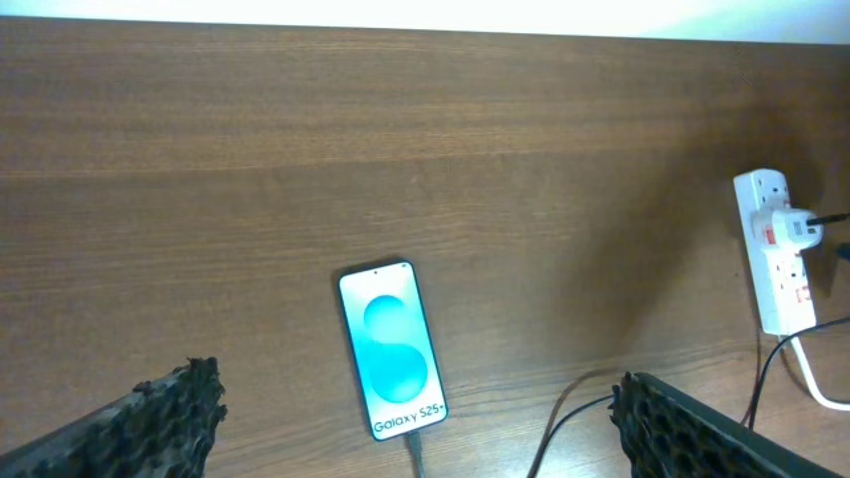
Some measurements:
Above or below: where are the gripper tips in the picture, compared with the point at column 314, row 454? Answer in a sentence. In the picture, the gripper tips are above the point at column 314, row 454.
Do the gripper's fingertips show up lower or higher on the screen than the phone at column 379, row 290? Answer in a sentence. In the picture, the gripper's fingertips appear lower than the phone at column 379, row 290.
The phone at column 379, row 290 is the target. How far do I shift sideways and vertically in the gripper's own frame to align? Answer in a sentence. Aligning the claw with the phone at column 379, row 290 in the tool frame takes 4.5 cm left and 15.3 cm down.
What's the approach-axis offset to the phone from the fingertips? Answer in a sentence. For the fingertips to be even with the phone, the arm must advance 28.0 cm.
